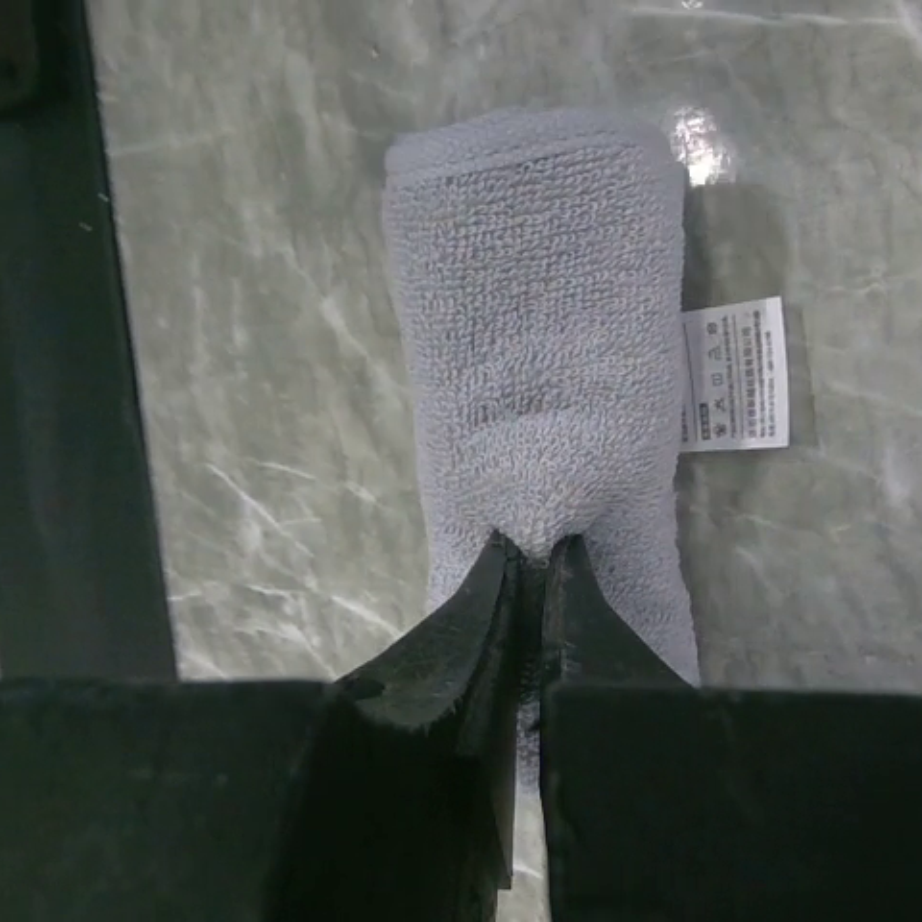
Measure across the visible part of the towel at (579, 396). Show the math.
Real span: about 5.0 cm
Edge pixels: (415, 401), (680, 393)
Span in the image = sqrt((680 - 415)^2 + (401 - 393)^2) = 265 px
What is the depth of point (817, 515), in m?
0.16
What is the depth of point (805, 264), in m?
0.15
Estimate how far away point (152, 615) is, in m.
0.27
